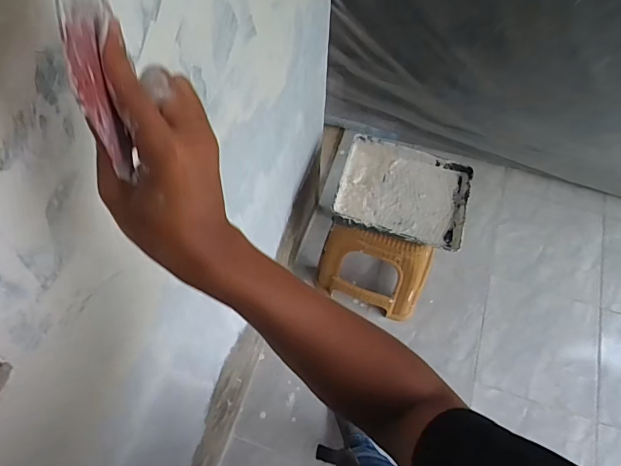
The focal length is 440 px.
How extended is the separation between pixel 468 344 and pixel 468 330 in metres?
0.051

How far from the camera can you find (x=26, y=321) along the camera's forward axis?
347mm

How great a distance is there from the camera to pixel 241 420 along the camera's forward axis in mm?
1402

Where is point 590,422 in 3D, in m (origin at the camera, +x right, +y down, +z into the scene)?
(0.900, 0.608, 1.414)

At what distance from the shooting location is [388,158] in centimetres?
126.2

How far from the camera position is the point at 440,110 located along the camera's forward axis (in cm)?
152.4

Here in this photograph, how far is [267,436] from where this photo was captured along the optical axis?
1352 millimetres

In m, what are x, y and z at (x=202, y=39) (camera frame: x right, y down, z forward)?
(-0.120, -0.213, 0.486)

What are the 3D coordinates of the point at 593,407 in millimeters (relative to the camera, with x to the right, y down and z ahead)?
(930, 573, 1447)

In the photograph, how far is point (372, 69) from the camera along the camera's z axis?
55.92 inches

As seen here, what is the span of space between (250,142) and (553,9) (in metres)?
0.771

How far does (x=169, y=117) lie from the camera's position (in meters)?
0.262

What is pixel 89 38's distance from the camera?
240 millimetres

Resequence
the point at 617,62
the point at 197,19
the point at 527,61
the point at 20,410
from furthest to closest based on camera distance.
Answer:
the point at 527,61, the point at 617,62, the point at 197,19, the point at 20,410

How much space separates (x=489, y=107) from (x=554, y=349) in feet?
2.826

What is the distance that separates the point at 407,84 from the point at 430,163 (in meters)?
0.349

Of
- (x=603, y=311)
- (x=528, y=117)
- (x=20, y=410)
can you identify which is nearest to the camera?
(x=20, y=410)

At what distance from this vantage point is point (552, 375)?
4.820 feet

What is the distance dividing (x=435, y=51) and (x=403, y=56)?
0.331ft

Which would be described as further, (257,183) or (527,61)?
(527,61)

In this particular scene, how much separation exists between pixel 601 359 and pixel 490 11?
4.037ft

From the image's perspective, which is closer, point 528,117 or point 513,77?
point 513,77

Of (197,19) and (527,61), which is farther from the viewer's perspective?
(527,61)
